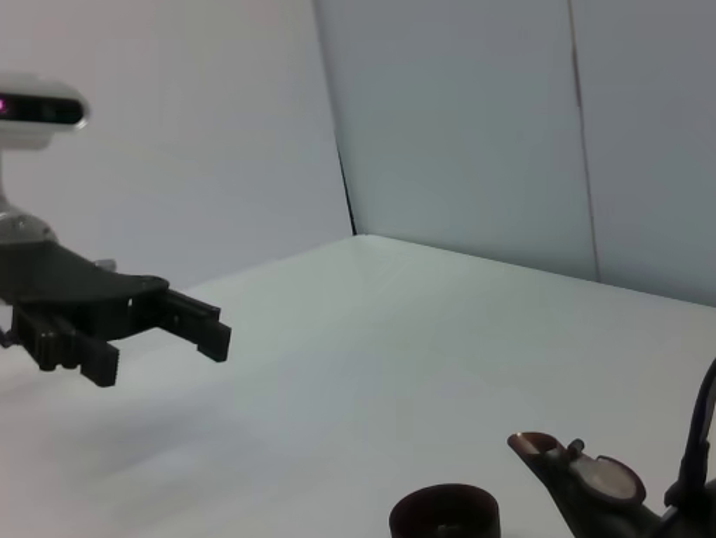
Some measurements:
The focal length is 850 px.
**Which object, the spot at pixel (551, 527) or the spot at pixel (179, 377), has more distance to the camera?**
the spot at pixel (179, 377)

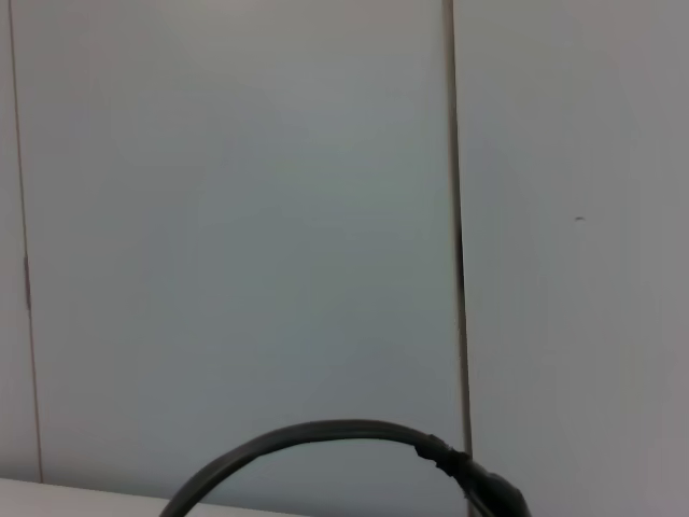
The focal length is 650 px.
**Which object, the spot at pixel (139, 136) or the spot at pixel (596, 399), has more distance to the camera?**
the spot at pixel (139, 136)

